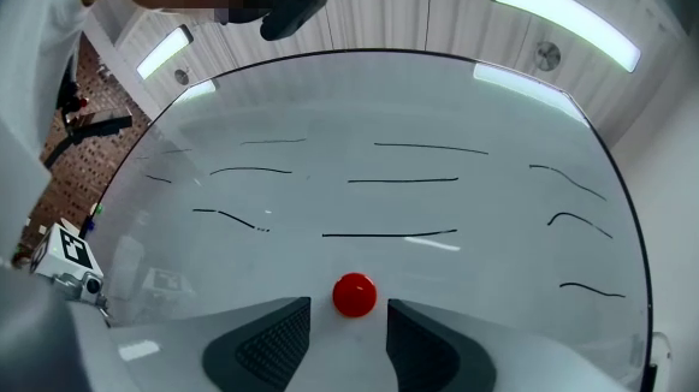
Operator: Ignore everything else; how wide is the magnet? (in meters) Round it.
Robot: 0.03 meters.
Operator: Say the depth of the magnet. (in meters) Round it.
Robot: 0.11 meters.
